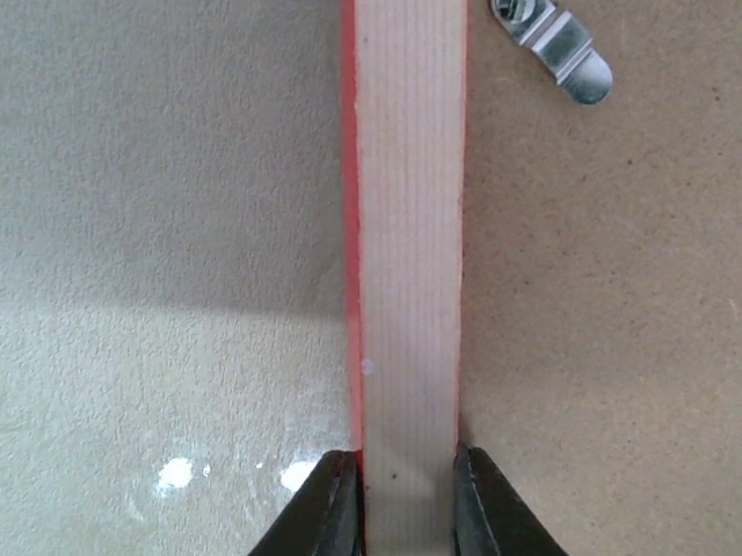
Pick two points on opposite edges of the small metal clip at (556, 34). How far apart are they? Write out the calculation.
Physical span ≈ 1.1 cm
Edge pixels: (536, 54), (573, 18)
Apparent span = sqrt((573 - 536)^2 + (54 - 18)^2) = 52 px
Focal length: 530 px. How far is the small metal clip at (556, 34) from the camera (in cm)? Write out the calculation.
Depth = focal length * physical span / apparent span = 530 * 1.1 / 52 = 11.2 cm
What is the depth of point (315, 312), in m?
0.128
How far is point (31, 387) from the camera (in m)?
0.123
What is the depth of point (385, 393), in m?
0.082
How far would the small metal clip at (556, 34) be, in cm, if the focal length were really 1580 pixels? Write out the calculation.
Depth = focal length * physical span / apparent span = 1580 * 1.1 / 52 = 33.4 cm
